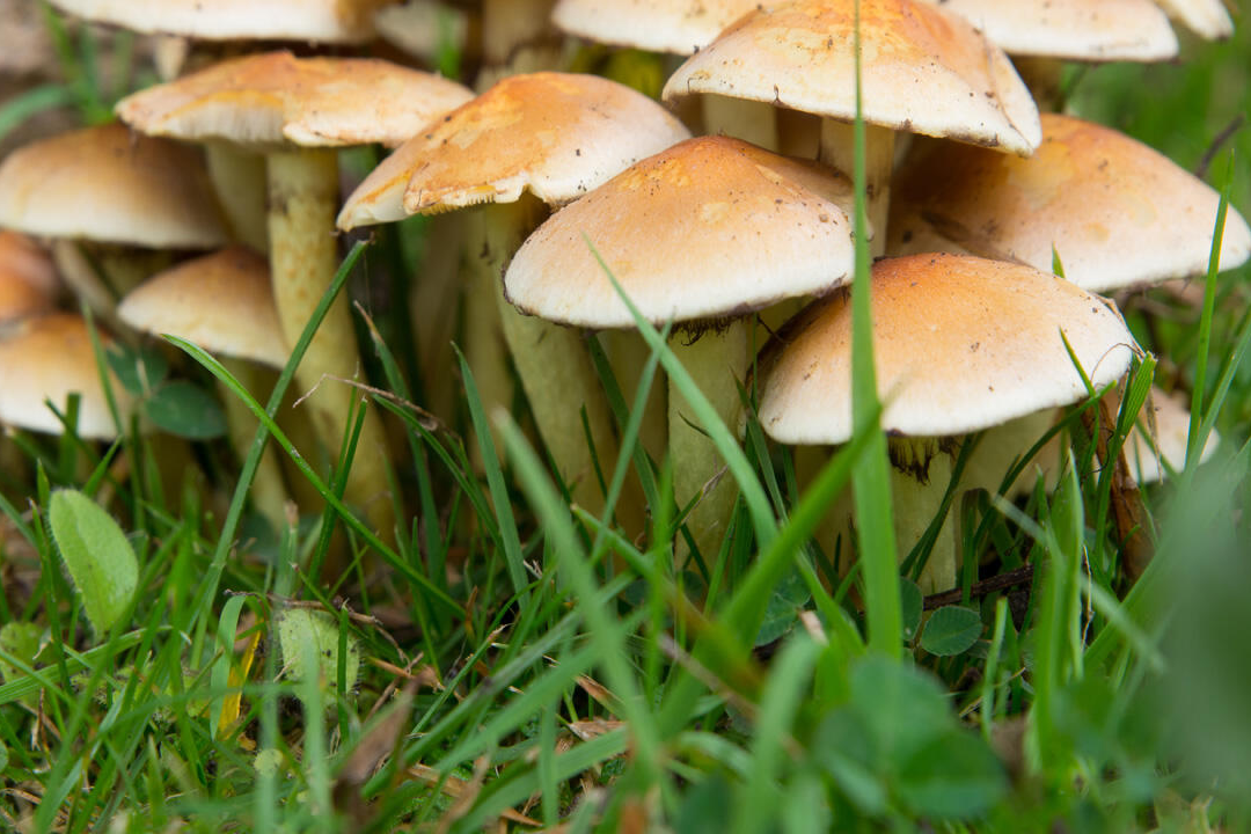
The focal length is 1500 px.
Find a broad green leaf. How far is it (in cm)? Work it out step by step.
Location: (94, 557)
Endpoints: (67, 490), (119, 616)
Apparent size = √((119 − 67)² + (616 − 490)²) = 136 px
True size ≈ 2.0 cm
Distance from the camera = focal length × true size / apparent size = 1500 × 2.0 / 136 = 22.1 cm
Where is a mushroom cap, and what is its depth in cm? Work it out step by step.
Location: (943, 352)
Endpoints: (766, 379), (1121, 322)
Apparent size = √((1121 − 766)² + (379 − 322)²) = 360 px
True size ≈ 4.5 cm
Distance from the camera = focal length × true size / apparent size = 1500 × 4.5 / 360 = 18.8 cm
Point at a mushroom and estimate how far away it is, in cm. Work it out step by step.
Location: (305, 195)
Endpoints: (278, 52), (380, 528)
Apparent size = √((380 − 278)² + (528 − 52)²) = 487 px
True size ≈ 7.8 cm
Distance from the camera = focal length × true size / apparent size = 1500 × 7.8 / 487 = 24.0 cm
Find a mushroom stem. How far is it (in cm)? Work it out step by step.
Location: (334, 333)
Endpoints: (286, 152), (381, 534)
Apparent size = √((381 − 286)² + (534 − 152)²) = 394 px
True size ≈ 6.8 cm
Distance from the camera = focal length × true size / apparent size = 1500 × 6.8 / 394 = 25.9 cm
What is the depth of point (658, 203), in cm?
19.3
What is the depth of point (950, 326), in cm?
18.8
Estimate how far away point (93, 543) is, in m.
0.220
